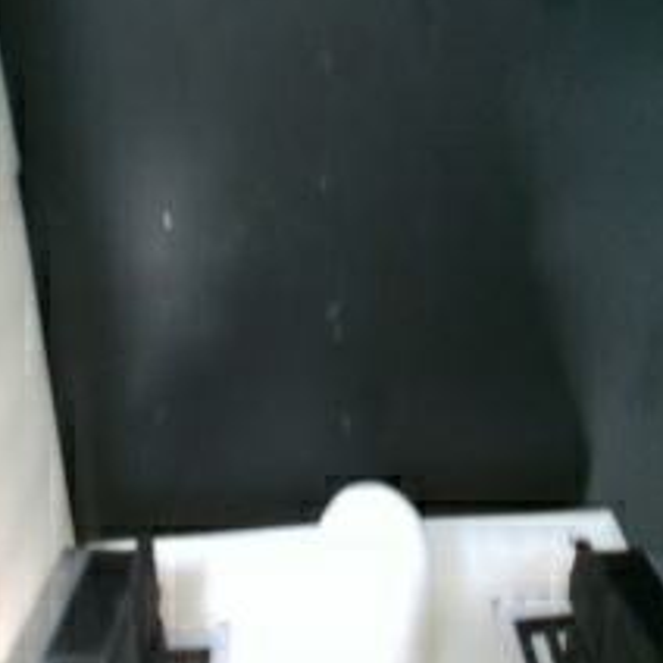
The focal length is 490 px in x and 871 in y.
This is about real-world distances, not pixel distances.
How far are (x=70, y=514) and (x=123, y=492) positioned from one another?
0.45 inches

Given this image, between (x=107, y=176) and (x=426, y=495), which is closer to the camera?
(x=107, y=176)

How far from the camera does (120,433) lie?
0.099 meters

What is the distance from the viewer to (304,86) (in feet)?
0.276

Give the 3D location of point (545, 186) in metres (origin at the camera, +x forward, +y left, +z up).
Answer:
(0.092, -0.040, 0.015)

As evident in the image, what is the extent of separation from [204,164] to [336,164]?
0.023 m

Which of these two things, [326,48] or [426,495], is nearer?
[326,48]

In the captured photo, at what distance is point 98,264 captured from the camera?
0.090 meters

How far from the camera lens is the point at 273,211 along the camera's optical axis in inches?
3.52

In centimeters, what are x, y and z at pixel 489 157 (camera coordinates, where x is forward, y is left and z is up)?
(9.0, -2.9, 1.8)

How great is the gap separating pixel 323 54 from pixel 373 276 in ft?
0.082

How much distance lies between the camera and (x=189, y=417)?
0.324 ft

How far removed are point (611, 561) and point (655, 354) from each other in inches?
1.48

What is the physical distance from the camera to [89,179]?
0.281 ft

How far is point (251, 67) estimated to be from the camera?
83mm

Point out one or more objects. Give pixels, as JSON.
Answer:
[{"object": "rounded knob", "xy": [367, 539]}]

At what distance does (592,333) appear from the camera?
0.100 m
